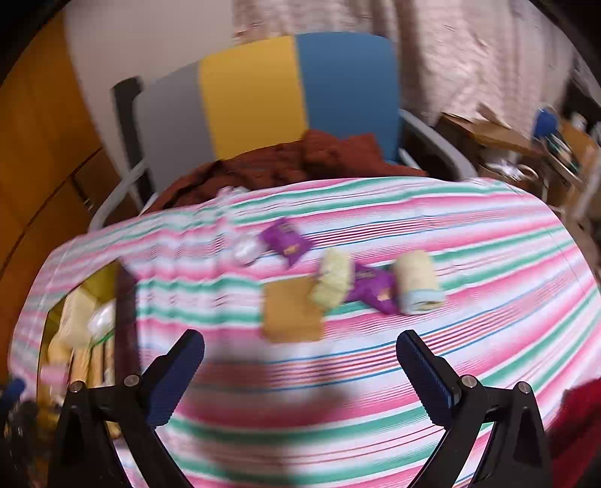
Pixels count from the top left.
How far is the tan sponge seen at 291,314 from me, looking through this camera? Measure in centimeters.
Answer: around 22.3 cm
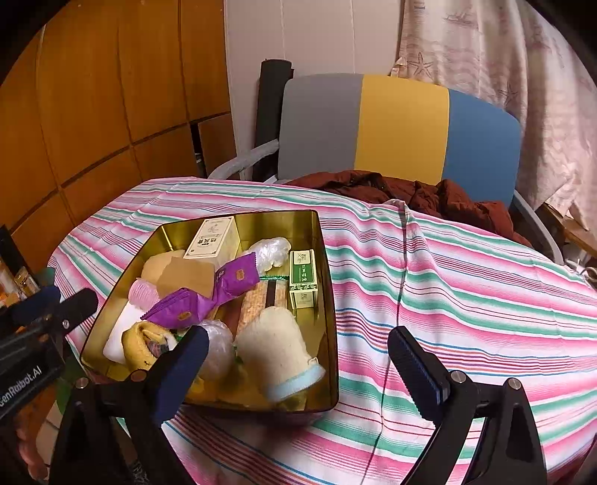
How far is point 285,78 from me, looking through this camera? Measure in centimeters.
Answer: around 90.9 cm
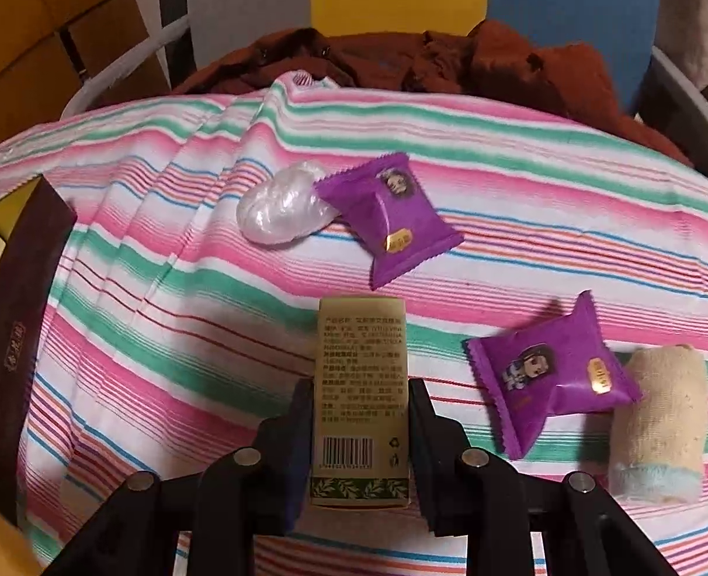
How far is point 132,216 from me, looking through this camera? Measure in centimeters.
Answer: around 22.4 cm
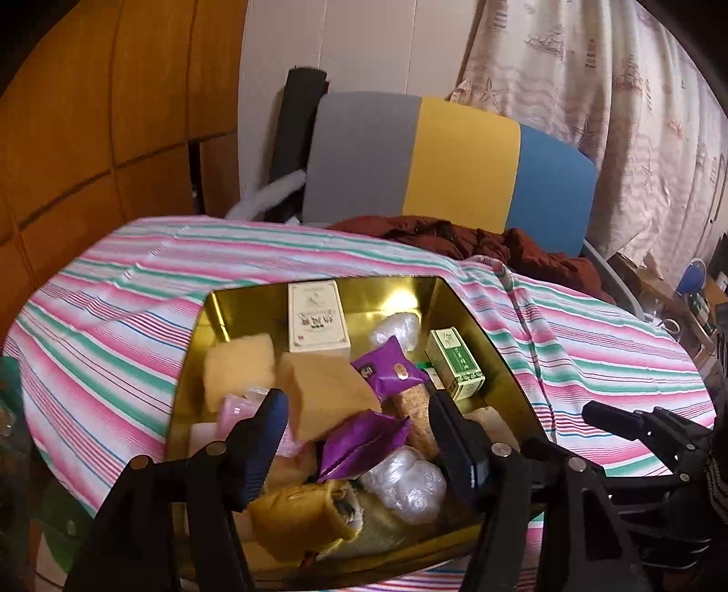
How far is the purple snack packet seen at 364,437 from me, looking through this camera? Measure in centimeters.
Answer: around 14.2 cm
